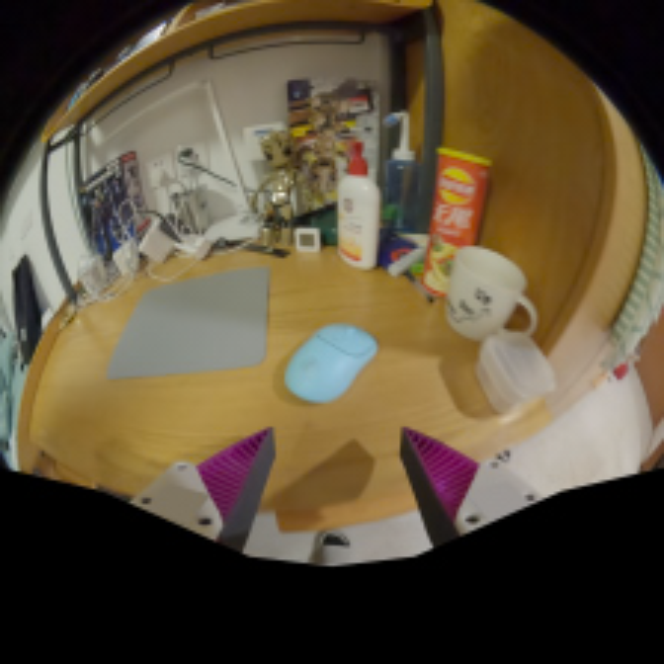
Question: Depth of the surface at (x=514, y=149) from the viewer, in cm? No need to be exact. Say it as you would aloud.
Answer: Nineteen centimetres.

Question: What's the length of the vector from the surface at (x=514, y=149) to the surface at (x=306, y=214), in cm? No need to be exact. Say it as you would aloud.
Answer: Forty-five centimetres.

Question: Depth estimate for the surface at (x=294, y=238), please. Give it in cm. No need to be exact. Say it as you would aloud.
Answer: Forty-nine centimetres.

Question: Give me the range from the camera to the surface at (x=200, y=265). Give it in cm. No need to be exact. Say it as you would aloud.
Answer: Forty-six centimetres.

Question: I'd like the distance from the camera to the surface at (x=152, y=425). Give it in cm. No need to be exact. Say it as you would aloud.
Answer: Twenty-two centimetres.

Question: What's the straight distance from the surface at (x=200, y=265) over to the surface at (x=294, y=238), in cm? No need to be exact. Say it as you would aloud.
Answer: Twenty centimetres.

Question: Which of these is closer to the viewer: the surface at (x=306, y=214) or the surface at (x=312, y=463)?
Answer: The surface at (x=312, y=463).

